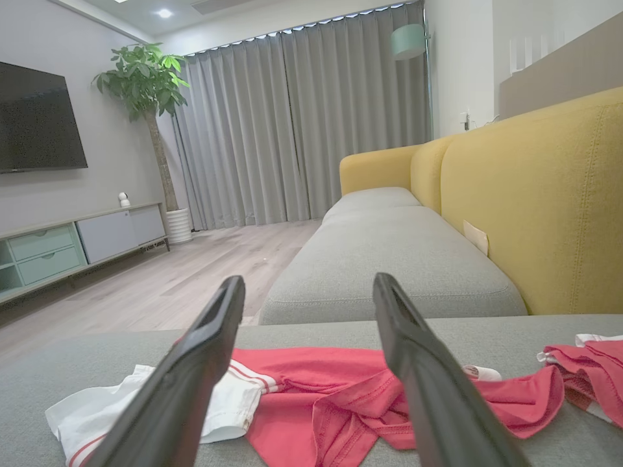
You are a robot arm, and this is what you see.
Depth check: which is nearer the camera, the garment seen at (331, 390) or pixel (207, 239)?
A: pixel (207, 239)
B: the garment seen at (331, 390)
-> B
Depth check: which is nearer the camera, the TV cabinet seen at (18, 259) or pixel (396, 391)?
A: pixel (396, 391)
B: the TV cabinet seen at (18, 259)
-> A
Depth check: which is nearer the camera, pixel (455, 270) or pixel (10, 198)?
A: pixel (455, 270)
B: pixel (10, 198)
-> A
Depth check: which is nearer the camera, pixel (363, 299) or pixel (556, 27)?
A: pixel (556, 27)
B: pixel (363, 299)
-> B
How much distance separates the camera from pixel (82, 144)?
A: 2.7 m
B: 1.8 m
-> A
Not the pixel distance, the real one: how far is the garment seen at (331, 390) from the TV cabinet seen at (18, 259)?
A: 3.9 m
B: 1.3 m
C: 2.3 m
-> C
